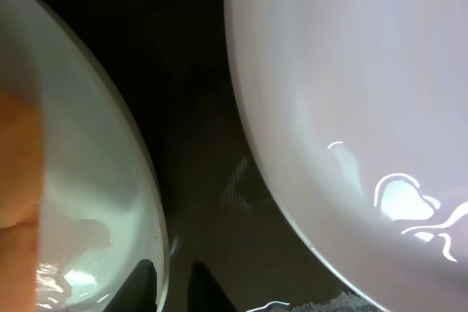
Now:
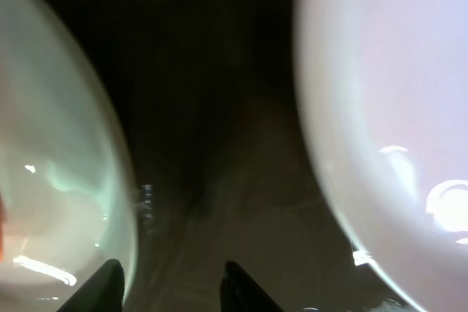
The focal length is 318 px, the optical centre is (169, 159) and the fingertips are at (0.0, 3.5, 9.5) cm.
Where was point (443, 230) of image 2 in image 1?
[389, 221]
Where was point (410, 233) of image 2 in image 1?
[359, 225]
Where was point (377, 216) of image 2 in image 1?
[326, 211]
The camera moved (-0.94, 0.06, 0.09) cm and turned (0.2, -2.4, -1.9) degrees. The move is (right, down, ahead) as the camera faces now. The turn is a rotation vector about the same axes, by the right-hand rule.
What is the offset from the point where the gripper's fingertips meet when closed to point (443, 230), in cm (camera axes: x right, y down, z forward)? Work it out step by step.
Match in image 1: (389, 221)
Lens distortion: small
Without the rotation = (389, 221) rotated by (-0.2, 2.4, 1.9) degrees = (407, 232)
Disparity in x = 407 − 443 = -36 px
Pixels from centre = 407 − 169 = 238 px
Depth = (focal length × move right − pixels from centre × move ahead) / disparity = (318 × (-0.94) − 238 × 0.09) / (-36) = (-298.92 − 21.42) / (-36) = -320.34 / (-36) = 8.9 cm
Right of the camera = (x − centre x) × depth / focal length = (443 − 169) × 8.9 / 318 = 7.7 cm
Down from the camera = (y − centre y) × depth / focal length = (230 − 159) × 8.9 / 318 = 2.0 cm
From the fingertips = (right, down, depth) − fingertips = (7.7, 2.0, 8.9) − (0.0, 3.5, 9.5) = (7.7, -1.5, -0.6) cm
Between the fingers? no
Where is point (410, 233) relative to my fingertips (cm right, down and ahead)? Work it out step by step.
Match in image 1: (359, 225)
Lens distortion: small
Without the rotation = (359, 225) rotated by (-0.2, 2.4, 1.9) degrees = (375, 235)
Disparity in x = 375 − 410 = -35 px
Pixels from centre = 375 − 169 = 206 px
Depth = (focal length × move right − pixels from centre × move ahead) / disparity = (318 × (-0.94) − 206 × 0.09) / (-35) = (-298.92 − 18.54) / (-35) = -317.46 / (-35) = 9.1 cm
Right of the camera = (x − centre x) × depth / focal length = (410 − 169) × 9.1 / 318 = 6.9 cm
Down from the camera = (y − centre y) × depth / focal length = (233 − 159) × 9.1 / 318 = 2.1 cm
From the fingertips = (right, down, depth) − fingertips = (6.9, 2.1, 9.1) − (0.0, 3.5, 9.5) = (6.9, -1.4, -0.4) cm
Between the fingers? no
